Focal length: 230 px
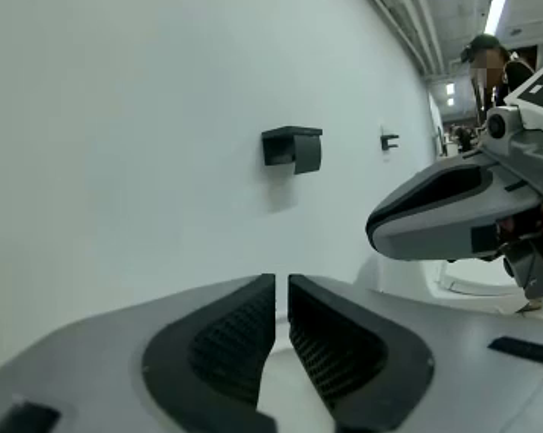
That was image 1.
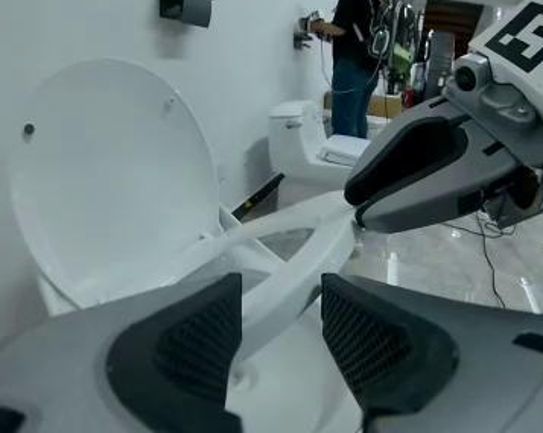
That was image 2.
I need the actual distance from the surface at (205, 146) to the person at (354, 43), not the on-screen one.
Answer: 1.229 meters
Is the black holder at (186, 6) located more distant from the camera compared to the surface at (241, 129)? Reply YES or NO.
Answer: NO
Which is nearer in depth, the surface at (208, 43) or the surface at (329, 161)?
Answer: The surface at (208, 43)
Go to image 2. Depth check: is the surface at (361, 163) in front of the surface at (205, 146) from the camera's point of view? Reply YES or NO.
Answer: YES
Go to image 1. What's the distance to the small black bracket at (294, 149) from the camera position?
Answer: 0.582 meters
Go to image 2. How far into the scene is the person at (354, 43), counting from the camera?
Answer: 1.058 meters
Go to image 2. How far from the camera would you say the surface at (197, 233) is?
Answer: 0.509 meters
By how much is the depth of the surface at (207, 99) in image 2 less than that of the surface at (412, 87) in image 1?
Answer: 1.613 meters
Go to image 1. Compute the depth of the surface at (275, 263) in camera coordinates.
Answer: 0.707 meters
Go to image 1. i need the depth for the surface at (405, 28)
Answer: 1.998 meters
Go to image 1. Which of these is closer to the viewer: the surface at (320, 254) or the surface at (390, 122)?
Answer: The surface at (320, 254)
